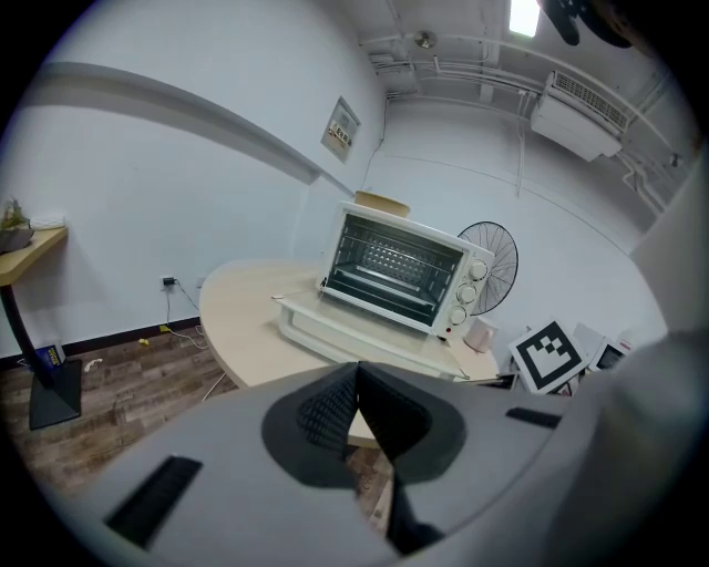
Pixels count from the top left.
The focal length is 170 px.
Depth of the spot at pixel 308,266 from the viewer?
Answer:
77.5 centimeters
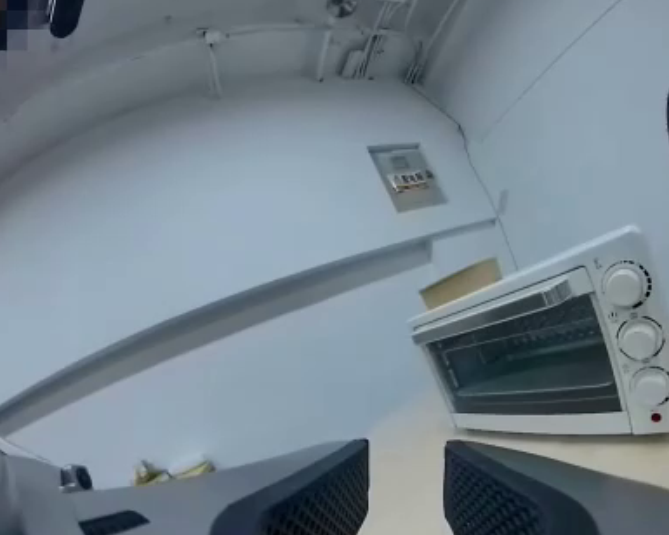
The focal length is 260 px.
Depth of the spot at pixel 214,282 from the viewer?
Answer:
136.9 centimeters
